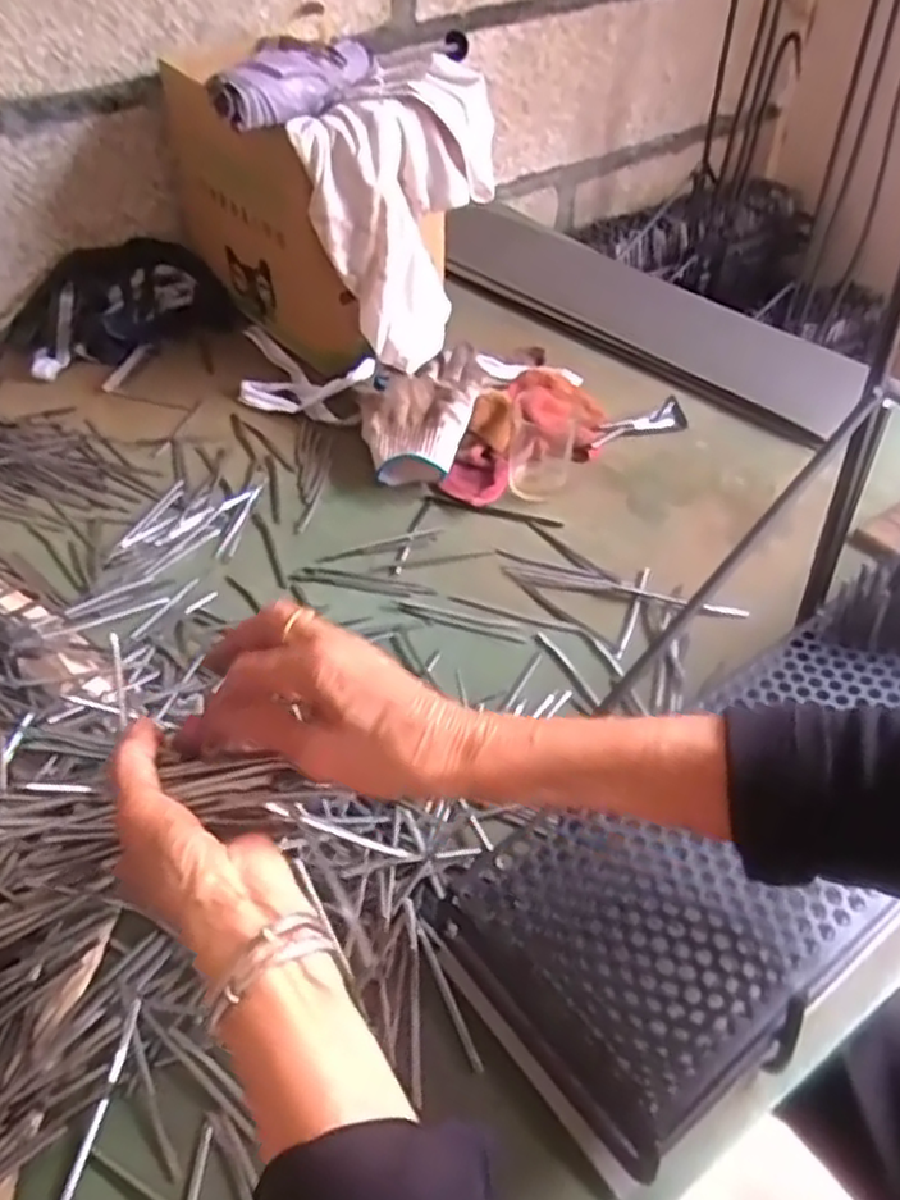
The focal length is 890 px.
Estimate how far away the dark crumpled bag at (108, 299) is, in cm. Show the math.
Endpoints: (5, 343), (214, 273)
True span ≈ 24.8 cm
Span in the image = sqrt((214 - 5)^2 + (343 - 273)^2) = 220 px
Distance = focal length * true span / span in the image = 890 * 24.8 / 220 = 100.3 cm
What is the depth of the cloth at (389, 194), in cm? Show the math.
Endpoints: (372, 74), (444, 340)
True span ≈ 26.7 cm
Span in the image = sqrt((444 - 372)^2 + (340 - 74)^2) = 276 px
Distance = focal length * true span / span in the image = 890 * 26.7 / 276 = 86.1 cm
